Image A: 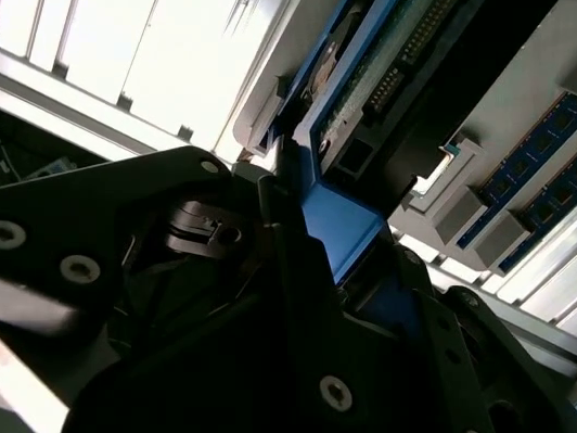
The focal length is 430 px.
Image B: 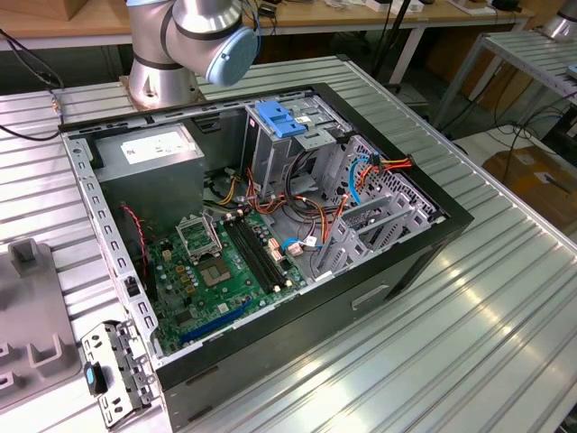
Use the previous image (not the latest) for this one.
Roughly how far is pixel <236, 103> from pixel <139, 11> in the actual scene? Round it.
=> ~0.07 m
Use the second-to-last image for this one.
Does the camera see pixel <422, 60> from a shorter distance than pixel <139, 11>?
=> yep
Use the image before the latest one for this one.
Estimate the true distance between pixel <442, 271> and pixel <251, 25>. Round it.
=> Close to 0.22 m.
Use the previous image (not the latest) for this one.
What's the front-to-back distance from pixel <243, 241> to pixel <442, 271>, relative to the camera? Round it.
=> About 0.21 m.
